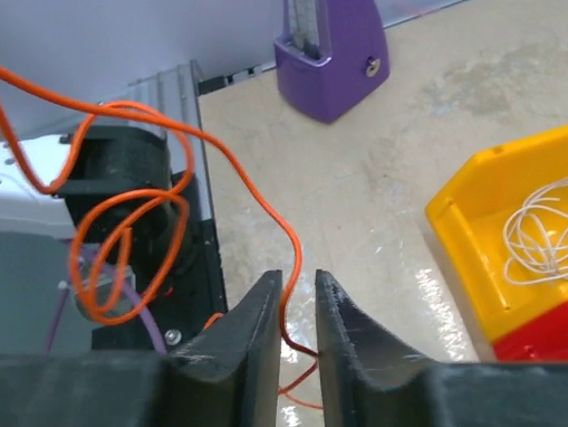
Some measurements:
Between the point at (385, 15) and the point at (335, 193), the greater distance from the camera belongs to the point at (385, 15).
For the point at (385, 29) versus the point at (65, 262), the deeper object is the point at (385, 29).
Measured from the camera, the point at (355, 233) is 15.7 inches away.
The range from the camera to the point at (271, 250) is 16.2 inches.
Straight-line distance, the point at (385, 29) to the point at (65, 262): 18.0 inches.
